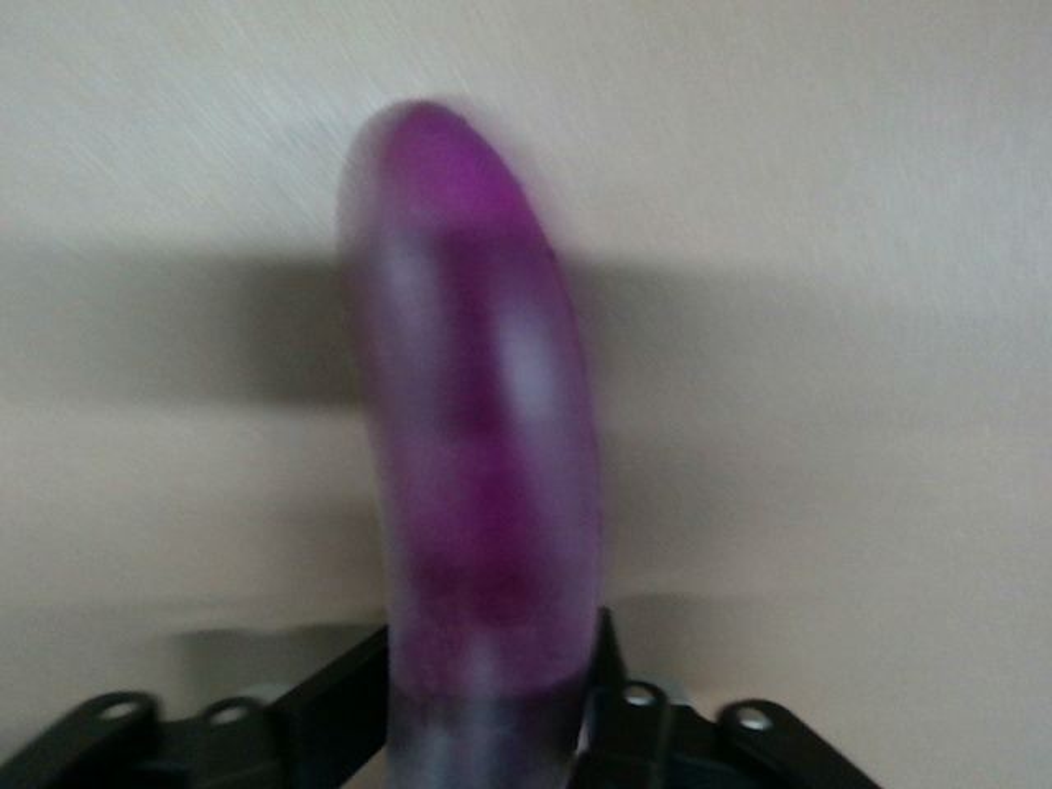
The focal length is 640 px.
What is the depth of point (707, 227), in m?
0.14
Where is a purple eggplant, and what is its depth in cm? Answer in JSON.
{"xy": [462, 311], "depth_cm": 10.3}
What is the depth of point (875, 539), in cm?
16.7
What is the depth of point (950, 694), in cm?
18.8
